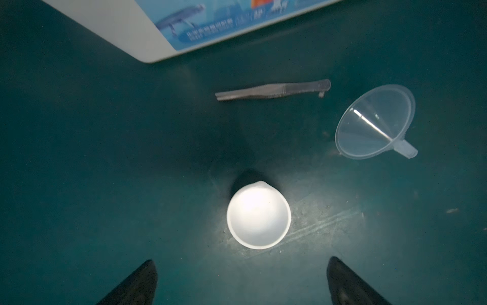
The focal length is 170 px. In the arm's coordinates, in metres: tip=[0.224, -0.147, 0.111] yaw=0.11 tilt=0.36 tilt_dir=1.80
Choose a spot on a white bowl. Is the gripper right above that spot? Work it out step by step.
White bowl: at (259, 211)
Where the gripper would land: (241, 211)
Gap right in the picture ≈ 0.018 m
Gap up in the picture ≈ -0.001 m
Picture right, in the arm's axes = (cos(yaw), sin(yaw)) = (cos(0.11), sin(0.11)) = (0.994, 0.110)
Picture up, in the arm's axes = (-sin(yaw), cos(yaw)) = (-0.110, 0.994)
Move = gap right × picture right + gap up × picture up = 0.018 × (0.994, 0.110) + (-0.001) × (-0.110, 0.994) = (0.018, 0.001) m
Goal = tip + move = (0.224, -0.147) + (0.018, 0.001) = (0.242, -0.146) m
Length of the move = √(0.018² + 0.001²) = 0.018 m
Lined up (within 0.02 m)? 0.018 < 0.02, so yes
